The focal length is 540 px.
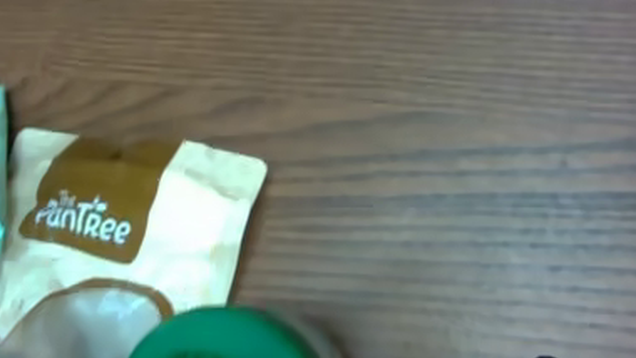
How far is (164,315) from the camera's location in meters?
0.23

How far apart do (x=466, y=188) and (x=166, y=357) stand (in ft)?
0.49

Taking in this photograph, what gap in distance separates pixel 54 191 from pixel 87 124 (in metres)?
0.05

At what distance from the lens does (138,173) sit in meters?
0.24

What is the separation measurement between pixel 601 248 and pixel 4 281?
0.26 meters

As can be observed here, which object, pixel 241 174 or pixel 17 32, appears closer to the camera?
pixel 241 174

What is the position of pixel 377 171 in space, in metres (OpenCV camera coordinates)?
(0.027, -0.003, 0.254)

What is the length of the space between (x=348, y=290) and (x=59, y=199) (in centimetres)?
14.3

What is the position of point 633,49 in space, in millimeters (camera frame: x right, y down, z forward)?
(137, -57, 252)

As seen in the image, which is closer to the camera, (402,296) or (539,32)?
(402,296)

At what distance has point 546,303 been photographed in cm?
22.8

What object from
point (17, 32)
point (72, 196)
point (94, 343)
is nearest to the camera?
point (94, 343)

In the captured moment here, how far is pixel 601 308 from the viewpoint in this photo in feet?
0.74

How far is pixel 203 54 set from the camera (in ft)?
0.94

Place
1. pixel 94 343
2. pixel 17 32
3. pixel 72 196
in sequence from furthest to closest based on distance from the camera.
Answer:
pixel 17 32 > pixel 72 196 > pixel 94 343

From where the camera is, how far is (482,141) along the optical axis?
0.25 m

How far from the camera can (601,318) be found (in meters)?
0.22

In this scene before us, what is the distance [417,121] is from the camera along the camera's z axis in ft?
0.85

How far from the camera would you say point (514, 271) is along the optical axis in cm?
23.3

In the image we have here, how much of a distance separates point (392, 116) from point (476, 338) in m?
0.10

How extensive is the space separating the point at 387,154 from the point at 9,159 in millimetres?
202

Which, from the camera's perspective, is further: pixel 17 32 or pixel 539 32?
pixel 17 32

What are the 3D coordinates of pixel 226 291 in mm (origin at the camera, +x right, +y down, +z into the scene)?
(-40, 49, 233)
